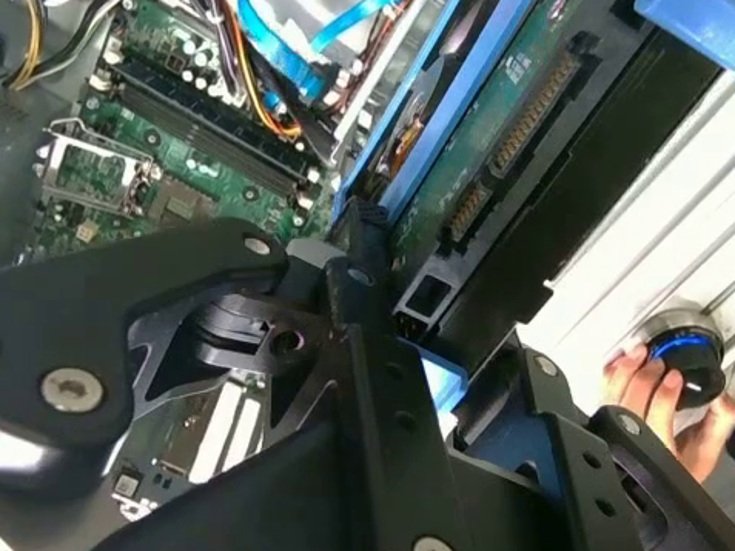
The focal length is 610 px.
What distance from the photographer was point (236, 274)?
0.332 feet

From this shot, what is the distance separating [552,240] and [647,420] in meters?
0.40

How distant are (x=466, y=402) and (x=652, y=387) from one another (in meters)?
0.39

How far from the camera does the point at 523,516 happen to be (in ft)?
0.27

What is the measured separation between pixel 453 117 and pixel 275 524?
3.91 inches

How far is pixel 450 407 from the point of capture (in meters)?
0.13

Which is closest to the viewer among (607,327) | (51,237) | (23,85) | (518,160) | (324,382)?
(324,382)

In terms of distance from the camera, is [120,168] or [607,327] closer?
[120,168]

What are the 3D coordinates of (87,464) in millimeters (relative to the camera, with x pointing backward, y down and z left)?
(-64, 20, 30)

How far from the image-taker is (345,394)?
8.5 centimetres

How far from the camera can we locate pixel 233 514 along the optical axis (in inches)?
2.55

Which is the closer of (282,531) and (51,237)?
(282,531)

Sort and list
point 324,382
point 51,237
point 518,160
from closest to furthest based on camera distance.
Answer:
point 324,382, point 518,160, point 51,237

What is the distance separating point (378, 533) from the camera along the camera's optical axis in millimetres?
62

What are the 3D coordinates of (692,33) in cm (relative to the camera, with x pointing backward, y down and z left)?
(-9.7, -3.9, -5.2)

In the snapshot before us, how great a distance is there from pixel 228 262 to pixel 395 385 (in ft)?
0.12

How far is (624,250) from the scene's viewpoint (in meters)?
0.46

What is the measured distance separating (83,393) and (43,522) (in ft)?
0.04

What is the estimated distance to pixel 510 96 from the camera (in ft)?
0.38

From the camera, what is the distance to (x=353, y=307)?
0.11 meters

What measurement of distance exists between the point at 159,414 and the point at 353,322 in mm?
393

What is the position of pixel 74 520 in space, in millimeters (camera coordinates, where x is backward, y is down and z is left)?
(-64, 26, 31)

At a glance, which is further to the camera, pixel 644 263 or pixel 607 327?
pixel 607 327
